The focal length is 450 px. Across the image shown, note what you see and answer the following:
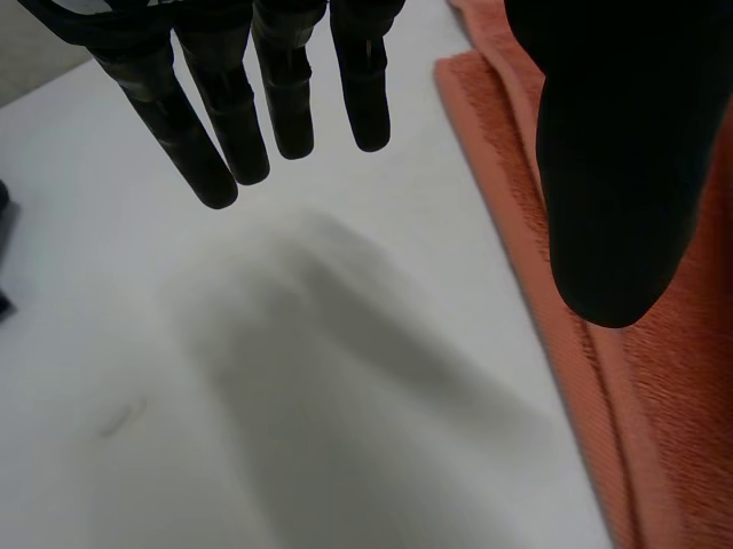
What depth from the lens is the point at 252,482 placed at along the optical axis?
0.586 ft

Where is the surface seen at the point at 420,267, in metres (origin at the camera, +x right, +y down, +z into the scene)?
(0.026, -0.005, 0.216)

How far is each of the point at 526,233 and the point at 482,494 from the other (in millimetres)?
114

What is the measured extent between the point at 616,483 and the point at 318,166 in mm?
226

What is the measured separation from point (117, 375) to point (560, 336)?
21.5 centimetres

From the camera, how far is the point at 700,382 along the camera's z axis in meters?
0.149

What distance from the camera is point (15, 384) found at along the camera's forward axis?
0.249m

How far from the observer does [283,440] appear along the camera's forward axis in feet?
0.607

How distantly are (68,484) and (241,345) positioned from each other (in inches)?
3.87

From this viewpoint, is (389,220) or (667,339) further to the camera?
(389,220)

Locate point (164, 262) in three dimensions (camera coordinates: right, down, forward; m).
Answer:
(-0.125, -0.010, 0.276)

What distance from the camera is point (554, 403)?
163mm

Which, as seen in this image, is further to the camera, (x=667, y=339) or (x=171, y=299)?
(x=171, y=299)

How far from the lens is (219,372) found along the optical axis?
0.215 m

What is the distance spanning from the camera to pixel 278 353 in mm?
210

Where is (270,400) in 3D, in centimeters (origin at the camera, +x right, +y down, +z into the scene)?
(-4.3, 5.4, 19.8)

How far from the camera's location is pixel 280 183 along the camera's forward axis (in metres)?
0.286

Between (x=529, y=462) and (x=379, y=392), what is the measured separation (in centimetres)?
6.2

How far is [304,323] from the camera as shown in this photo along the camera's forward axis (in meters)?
0.217

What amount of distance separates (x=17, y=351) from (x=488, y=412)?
0.882ft

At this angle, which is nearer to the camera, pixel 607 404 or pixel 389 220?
pixel 607 404
